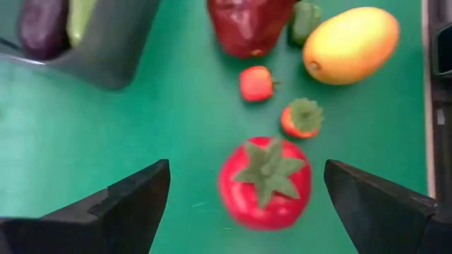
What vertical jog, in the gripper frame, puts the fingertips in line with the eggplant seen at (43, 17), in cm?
8.0 centimetres up
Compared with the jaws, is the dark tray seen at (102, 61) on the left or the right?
Left
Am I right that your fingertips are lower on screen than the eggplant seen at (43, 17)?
Yes
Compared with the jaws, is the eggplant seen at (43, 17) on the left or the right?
Left
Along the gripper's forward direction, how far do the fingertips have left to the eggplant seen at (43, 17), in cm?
11.9 centimetres
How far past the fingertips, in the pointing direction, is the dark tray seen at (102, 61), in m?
0.087 metres
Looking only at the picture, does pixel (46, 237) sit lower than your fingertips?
Yes
